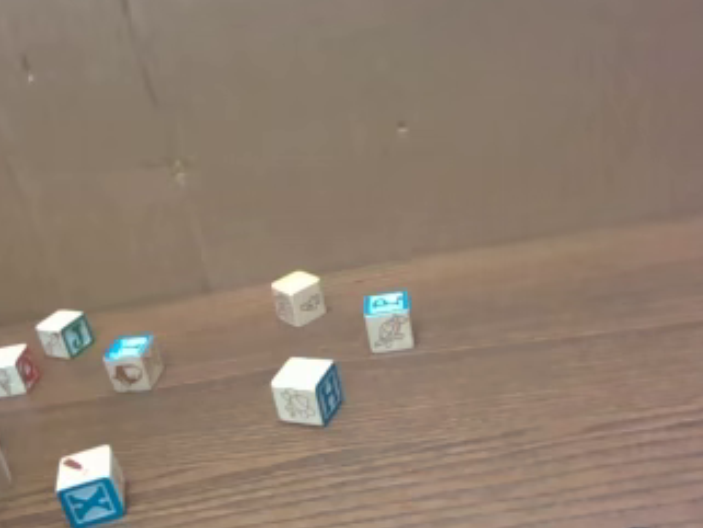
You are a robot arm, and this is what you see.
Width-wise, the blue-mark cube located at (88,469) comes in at 0.04 m.
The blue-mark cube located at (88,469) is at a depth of 0.40 m.
